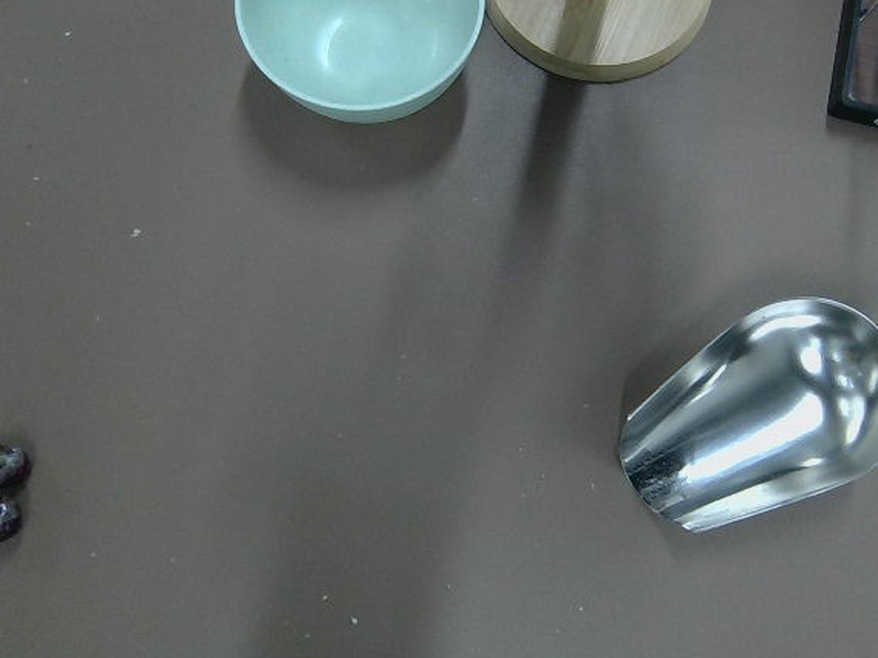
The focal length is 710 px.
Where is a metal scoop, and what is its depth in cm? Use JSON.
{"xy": [765, 416], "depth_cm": 37.8}
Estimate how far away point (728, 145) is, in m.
0.44
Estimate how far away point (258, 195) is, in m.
0.42
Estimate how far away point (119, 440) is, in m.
0.38
